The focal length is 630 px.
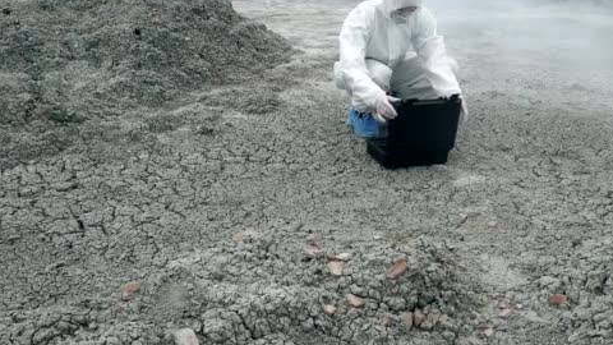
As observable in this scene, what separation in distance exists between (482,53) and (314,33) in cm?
219

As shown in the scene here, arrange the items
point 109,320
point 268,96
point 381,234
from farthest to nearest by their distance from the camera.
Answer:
1. point 268,96
2. point 381,234
3. point 109,320

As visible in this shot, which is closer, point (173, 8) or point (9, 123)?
point (9, 123)

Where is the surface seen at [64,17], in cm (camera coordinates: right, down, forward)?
(-247, -159, 647)

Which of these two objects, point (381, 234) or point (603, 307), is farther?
point (381, 234)

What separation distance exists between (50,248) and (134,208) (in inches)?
20.8

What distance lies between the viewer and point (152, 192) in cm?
371

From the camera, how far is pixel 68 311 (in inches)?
101

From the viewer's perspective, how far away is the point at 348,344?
2542 millimetres

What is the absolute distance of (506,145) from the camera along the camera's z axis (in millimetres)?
4486

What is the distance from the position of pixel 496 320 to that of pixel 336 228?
1001 mm

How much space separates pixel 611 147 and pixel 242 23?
3.81 metres

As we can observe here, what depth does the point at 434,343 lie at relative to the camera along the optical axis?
8.38 ft

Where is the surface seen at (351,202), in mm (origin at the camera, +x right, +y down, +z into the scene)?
(267, 176, 3678)

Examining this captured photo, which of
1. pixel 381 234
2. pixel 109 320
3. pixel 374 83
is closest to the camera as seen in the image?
pixel 109 320

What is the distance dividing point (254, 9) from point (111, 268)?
26.4 feet

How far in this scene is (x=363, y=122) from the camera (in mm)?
4178

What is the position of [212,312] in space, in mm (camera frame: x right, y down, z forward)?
(-378, 564, 2552)

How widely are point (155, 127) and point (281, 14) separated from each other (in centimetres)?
586

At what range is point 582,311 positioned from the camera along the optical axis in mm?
2618

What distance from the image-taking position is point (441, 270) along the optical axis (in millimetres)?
2825

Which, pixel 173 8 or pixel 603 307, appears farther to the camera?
pixel 173 8

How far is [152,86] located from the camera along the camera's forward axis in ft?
16.9
